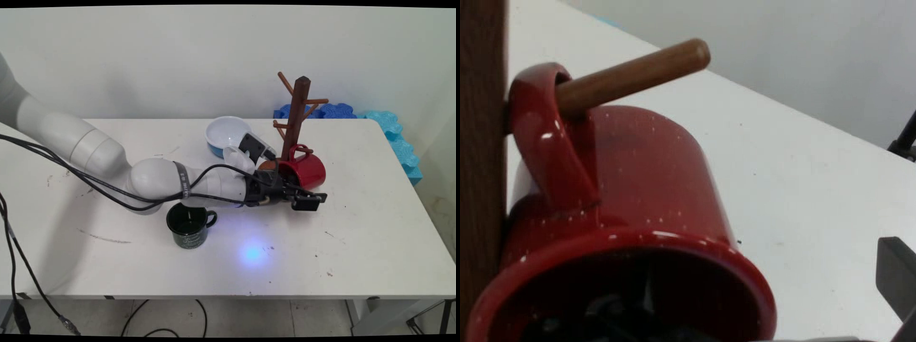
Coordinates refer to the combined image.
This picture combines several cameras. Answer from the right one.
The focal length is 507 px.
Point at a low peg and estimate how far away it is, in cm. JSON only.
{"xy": [634, 71], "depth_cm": 14.8}
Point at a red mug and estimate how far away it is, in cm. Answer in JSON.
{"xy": [651, 185], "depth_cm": 16.2}
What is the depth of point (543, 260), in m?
0.138
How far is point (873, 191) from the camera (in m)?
0.426
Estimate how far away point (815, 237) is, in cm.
36.5
